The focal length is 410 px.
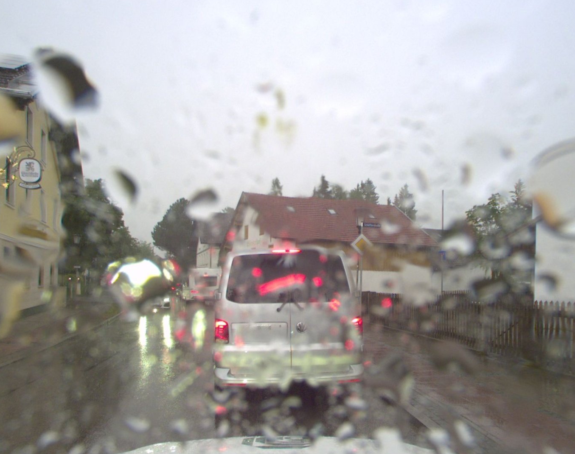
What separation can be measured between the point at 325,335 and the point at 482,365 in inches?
144

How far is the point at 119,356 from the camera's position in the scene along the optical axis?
8.36 meters

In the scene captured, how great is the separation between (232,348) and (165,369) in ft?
9.81

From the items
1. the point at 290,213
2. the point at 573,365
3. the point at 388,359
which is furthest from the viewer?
the point at 290,213

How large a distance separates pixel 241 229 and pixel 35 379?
3386 centimetres

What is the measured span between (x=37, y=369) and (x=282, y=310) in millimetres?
5475

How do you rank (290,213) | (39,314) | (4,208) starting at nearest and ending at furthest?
(4,208), (39,314), (290,213)

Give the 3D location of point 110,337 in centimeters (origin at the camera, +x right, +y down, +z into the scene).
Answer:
(-513, 314, 1135)

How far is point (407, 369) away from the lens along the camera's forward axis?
20.3 ft

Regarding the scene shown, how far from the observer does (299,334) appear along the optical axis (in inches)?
184

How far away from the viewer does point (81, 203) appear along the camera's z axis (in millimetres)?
27704

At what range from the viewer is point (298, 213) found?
35547mm

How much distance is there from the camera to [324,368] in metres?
4.67

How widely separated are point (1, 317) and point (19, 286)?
2256 millimetres

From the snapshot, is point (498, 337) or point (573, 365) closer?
point (573, 365)

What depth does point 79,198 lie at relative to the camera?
27.8 meters

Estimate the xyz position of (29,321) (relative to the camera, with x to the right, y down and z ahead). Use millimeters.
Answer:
(-9500, 3421, 14372)

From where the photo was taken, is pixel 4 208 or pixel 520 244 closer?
pixel 4 208

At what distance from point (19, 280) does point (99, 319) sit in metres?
3.17

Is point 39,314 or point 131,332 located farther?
point 39,314

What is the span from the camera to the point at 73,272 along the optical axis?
41.1 metres

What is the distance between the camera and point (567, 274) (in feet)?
61.5

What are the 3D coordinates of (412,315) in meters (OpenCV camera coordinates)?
(3.24, 2.31, 10.72)
